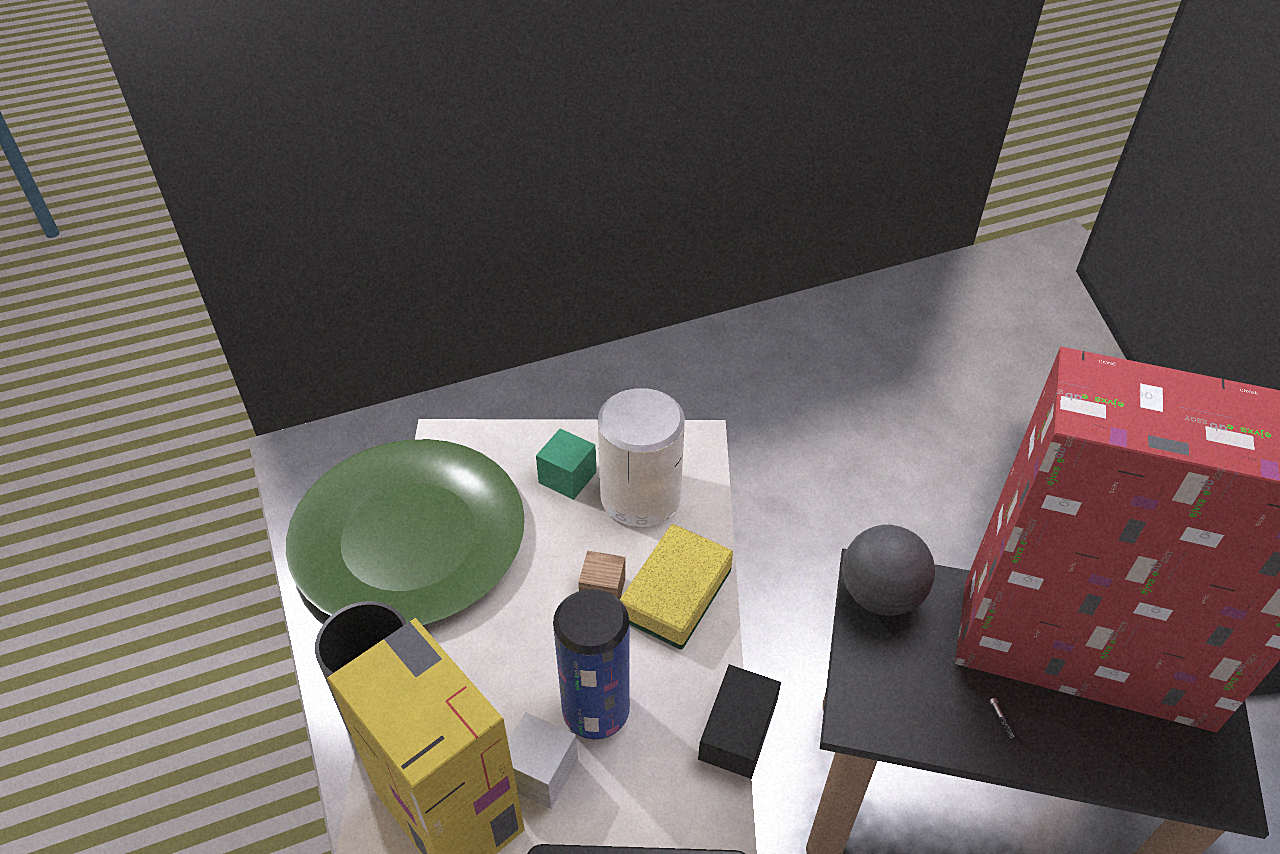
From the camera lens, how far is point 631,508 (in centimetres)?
94.0

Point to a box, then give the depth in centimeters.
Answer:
[430, 745], 63.7 centimeters

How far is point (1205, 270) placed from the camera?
2.725 ft

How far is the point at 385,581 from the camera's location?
0.918m

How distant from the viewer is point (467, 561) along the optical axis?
930 millimetres

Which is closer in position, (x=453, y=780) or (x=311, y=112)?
(x=453, y=780)

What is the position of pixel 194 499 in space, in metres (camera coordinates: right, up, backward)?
(-0.761, -0.124, -1.827)

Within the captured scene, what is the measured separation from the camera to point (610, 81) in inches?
43.22

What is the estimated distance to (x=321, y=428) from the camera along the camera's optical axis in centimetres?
104.4

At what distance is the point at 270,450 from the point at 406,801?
0.460 meters

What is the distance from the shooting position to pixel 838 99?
1227mm

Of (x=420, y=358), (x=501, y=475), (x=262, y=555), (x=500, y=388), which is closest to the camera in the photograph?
(x=501, y=475)

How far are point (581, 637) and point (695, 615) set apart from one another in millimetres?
164

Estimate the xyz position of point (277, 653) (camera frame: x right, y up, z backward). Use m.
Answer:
(-0.551, -0.345, -1.626)

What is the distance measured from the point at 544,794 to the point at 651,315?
2.355 feet

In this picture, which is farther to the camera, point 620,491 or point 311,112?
point 311,112

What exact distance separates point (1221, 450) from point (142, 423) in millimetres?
1865

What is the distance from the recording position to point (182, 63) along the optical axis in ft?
3.038
